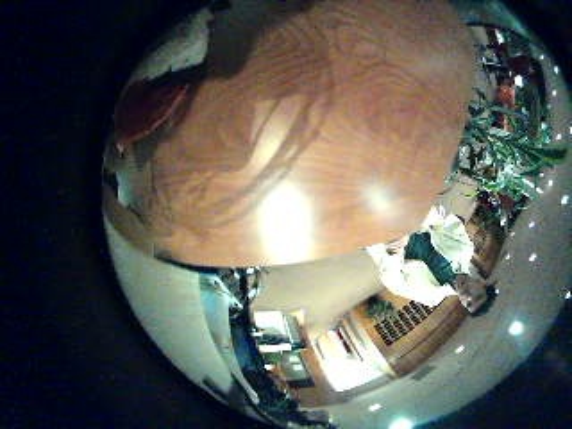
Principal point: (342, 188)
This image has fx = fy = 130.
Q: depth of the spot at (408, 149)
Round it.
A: around 16 centimetres
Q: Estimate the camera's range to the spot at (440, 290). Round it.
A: around 47 centimetres
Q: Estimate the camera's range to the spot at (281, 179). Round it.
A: around 11 centimetres
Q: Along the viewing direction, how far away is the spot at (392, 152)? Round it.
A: around 15 centimetres
